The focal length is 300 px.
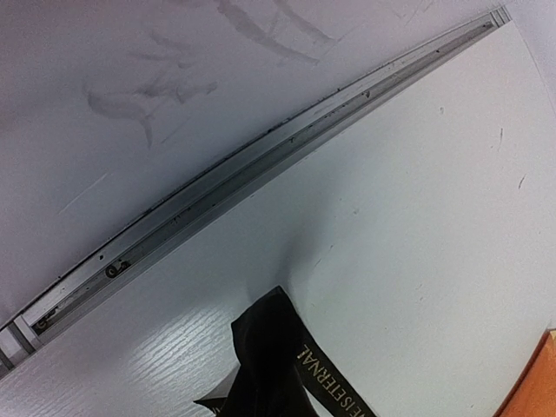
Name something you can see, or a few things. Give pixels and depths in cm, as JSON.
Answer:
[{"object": "metal rail", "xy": [261, 165], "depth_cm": 17.4}, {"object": "ribbon", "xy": [335, 379], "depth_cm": 17.6}]

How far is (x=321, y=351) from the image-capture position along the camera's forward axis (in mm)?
175

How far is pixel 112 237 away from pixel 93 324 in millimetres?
53

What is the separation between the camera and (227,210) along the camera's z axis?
16.2 cm

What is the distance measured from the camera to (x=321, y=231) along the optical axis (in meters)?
0.18

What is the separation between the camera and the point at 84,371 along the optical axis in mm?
137

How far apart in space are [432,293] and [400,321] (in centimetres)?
3.6

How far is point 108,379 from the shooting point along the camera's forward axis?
0.461ft

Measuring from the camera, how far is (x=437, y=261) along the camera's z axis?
0.668 ft

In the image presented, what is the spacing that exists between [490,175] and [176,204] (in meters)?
0.27

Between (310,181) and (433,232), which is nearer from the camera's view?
(310,181)

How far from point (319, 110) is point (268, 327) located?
13.8 centimetres

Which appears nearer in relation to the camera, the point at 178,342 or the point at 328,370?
the point at 178,342

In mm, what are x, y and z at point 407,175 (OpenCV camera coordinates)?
(97, -19, 195)

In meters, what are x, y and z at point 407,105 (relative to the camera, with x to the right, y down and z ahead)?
(0.102, -0.073, 0.197)

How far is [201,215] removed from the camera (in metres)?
0.16

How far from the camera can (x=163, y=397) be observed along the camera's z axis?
0.490 ft

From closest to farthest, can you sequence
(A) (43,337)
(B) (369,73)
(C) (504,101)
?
1. (A) (43,337)
2. (B) (369,73)
3. (C) (504,101)
